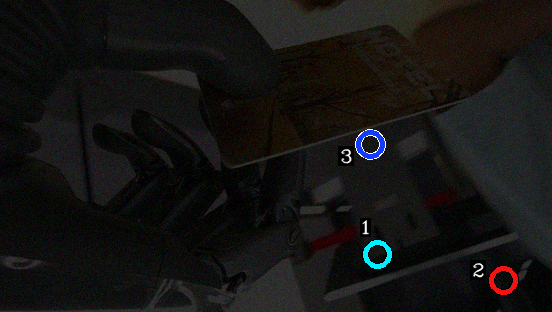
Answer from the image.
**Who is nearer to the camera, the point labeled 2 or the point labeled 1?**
point labeled 1

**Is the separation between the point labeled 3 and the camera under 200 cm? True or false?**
True

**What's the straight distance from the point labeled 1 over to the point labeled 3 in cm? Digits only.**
32.2

